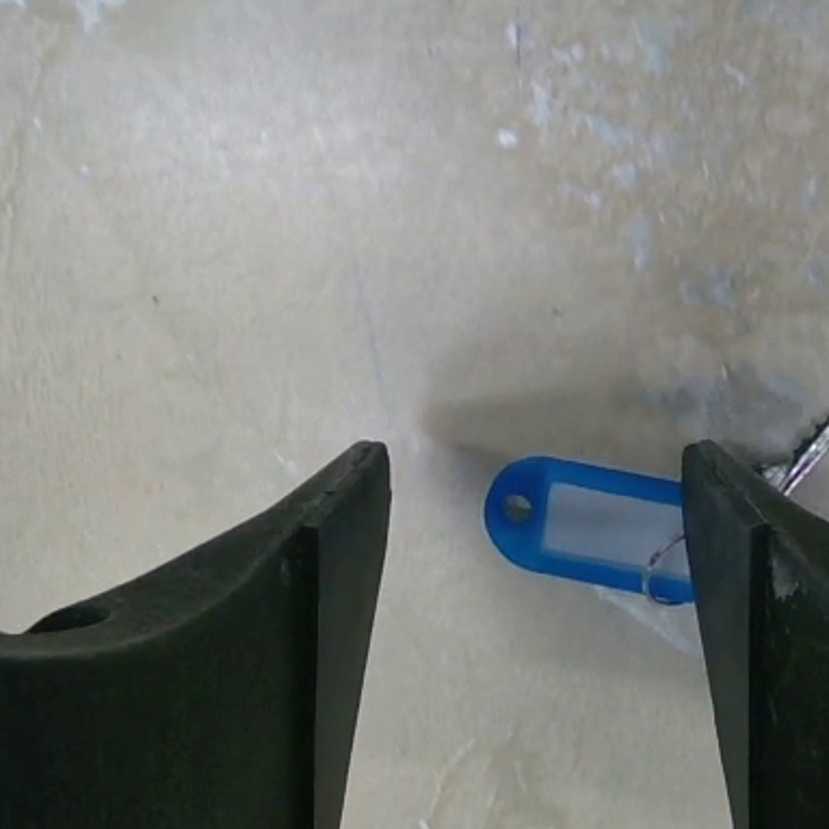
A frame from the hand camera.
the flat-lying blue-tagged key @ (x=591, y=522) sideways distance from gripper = Right 1 cm.
